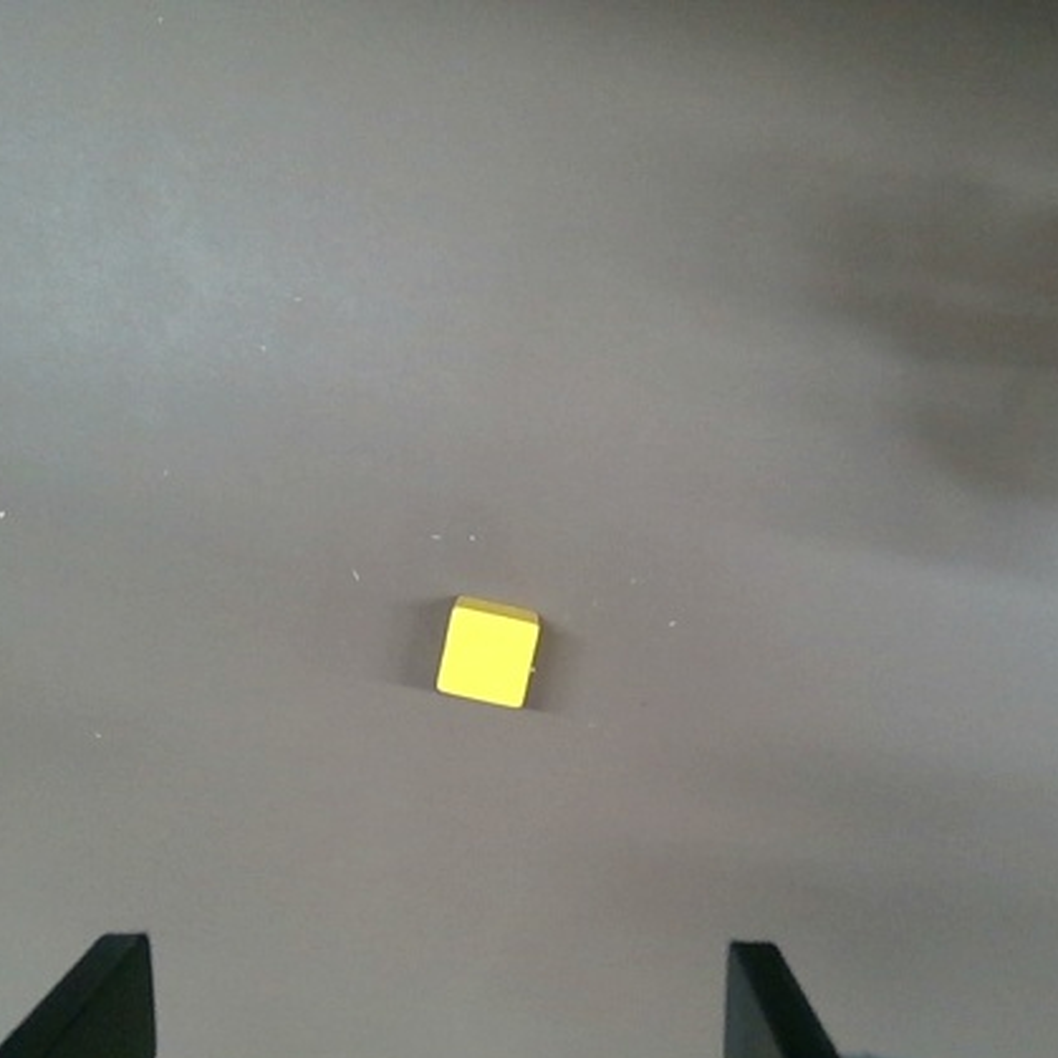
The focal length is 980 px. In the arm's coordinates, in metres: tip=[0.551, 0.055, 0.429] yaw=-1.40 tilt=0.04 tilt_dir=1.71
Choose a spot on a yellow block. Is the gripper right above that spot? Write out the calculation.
Yellow block: at (488, 657)
Spot straight below the gripper: (514, 634)
Offset right in the image ≈ -0.016 m
Offset up in the image ≈ -0.014 m
Image right, in the arm's axes = (cos(yaw), sin(yaw)) = (cos(-1.40), sin(-1.40)) = (0.170, -0.985)
Image up, in the arm's axes = (-sin(yaw), cos(yaw)) = (0.985, 0.170)
Move = offset right * image right + offset up * image up = -0.016 * (0.170, -0.985) + (-0.014) * (0.985, 0.170) = (-0.017, 0.013) m
Target = tip + move = (0.551, 0.055) + (-0.017, 0.013) = (0.534, 0.068) m
Distance to move = sqrt((-0.017)^2 + 0.013^2) = 0.021 m
Lined up (within 0.02 m)? 0.021 >= 0.02, so no
